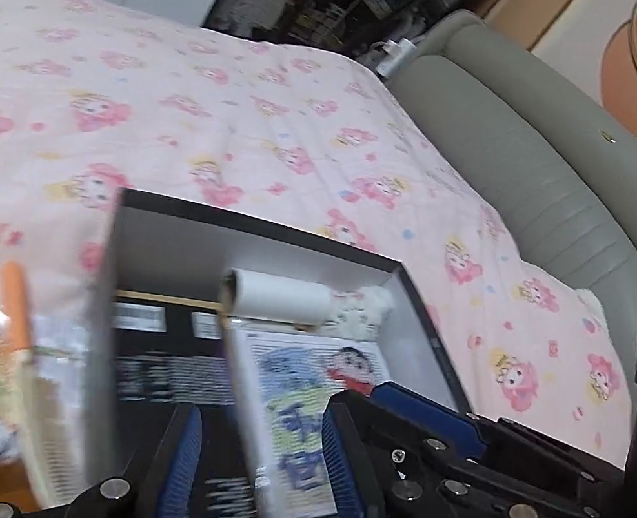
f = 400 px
From where the picture was taken, point (495,185) is about 96 cm away.
The distance between the lens and point (335,362) is 36 cm.
Of point (287,383) and point (72,45), the one farther from the camera is point (72,45).
Point (501,303) lies at roughly 60 cm from the camera.
Comparing point (259,9) and point (496,135), the smaller distance from the camera belongs to point (496,135).
The actual distance between point (287,383) and point (495,185) is close to 86 cm.
Taking depth into account, point (501,303) and point (335,362) are 37 cm apart.
